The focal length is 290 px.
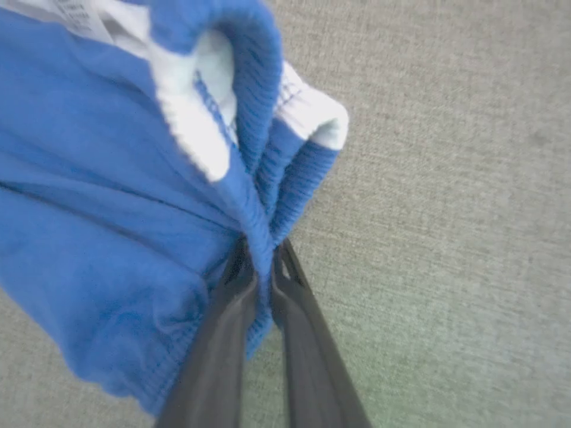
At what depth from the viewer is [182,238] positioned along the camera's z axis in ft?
0.331

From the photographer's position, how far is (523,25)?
118mm

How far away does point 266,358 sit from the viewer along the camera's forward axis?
100 millimetres

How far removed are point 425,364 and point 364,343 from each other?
20 millimetres

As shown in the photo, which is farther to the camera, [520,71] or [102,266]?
[520,71]

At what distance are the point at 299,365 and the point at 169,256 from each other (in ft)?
0.197

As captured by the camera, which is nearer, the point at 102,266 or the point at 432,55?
the point at 102,266

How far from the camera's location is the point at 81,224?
9.7cm

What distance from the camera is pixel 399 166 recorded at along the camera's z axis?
0.353 ft

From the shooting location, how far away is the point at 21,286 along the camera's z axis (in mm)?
93

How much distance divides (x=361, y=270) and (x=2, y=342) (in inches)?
5.46

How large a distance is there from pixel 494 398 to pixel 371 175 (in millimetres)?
82

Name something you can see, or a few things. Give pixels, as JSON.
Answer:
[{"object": "ribbed elastic waistband", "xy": [282, 183]}]

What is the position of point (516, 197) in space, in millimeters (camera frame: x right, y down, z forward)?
(78, -6, 107)

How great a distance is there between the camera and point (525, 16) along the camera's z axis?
0.388ft

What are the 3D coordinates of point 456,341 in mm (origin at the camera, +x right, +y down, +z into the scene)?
(55, 41, 101)

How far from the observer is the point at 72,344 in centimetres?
9.2
